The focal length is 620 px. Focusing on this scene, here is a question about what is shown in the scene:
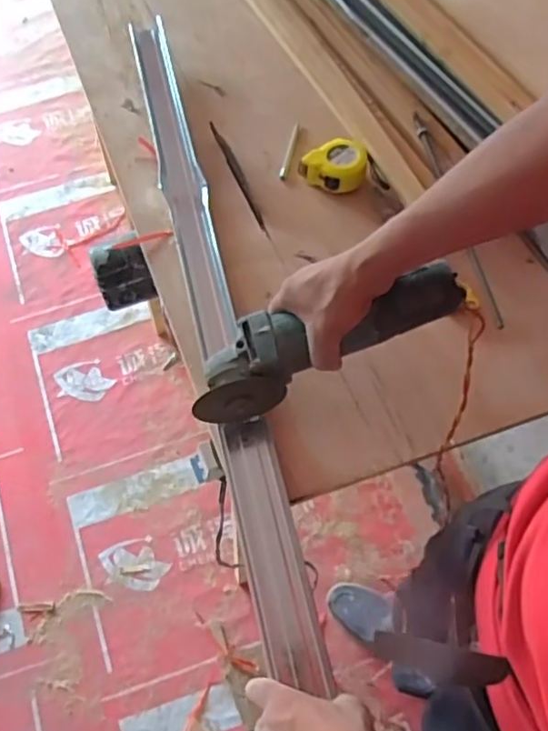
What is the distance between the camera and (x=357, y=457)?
693mm

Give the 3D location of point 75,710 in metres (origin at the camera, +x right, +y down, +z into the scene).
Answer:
(-0.436, 0.756, 1.317)

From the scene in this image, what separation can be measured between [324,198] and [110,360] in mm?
1076

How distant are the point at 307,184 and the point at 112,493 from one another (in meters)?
1.004

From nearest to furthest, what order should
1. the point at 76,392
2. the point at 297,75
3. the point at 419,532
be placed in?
the point at 297,75 < the point at 419,532 < the point at 76,392

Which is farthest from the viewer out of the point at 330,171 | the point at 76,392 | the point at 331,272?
the point at 76,392

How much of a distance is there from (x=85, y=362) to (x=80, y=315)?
0.521ft

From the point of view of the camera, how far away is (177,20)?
111.4 cm

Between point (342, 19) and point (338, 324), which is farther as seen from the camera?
point (342, 19)

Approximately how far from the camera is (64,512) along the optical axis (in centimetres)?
154.0

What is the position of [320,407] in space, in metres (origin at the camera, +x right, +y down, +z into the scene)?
(0.050, 0.048, 0.718)

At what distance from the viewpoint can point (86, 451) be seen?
1631mm

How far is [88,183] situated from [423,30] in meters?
1.514

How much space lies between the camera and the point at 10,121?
2.383m

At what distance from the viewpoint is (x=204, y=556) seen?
4.871 feet

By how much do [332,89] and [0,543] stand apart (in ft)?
4.131

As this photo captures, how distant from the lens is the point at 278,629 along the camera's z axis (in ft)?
1.998

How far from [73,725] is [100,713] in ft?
0.204

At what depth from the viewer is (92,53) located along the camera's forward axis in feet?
3.433

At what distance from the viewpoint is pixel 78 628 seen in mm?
1400

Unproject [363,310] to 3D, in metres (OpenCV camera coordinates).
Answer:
(0.079, -0.051, 0.589)

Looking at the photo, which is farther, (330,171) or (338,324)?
(330,171)

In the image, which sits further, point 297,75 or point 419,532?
point 419,532
